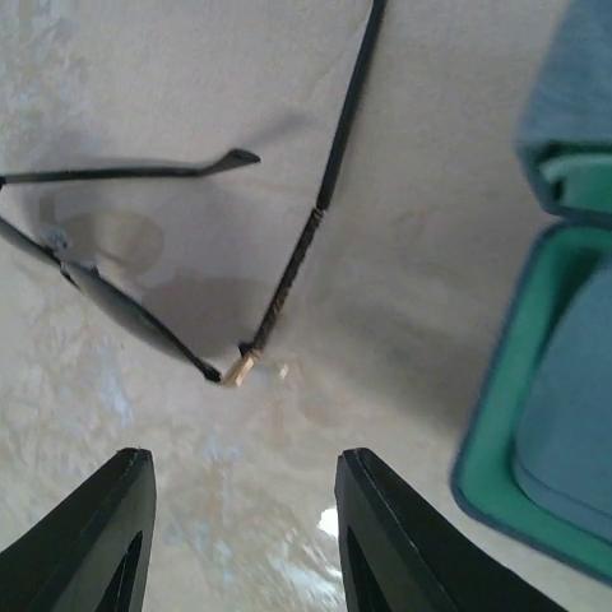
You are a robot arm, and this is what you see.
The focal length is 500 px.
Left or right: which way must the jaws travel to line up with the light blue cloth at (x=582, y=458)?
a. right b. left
a.
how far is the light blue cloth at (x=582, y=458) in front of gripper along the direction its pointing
7 millimeters
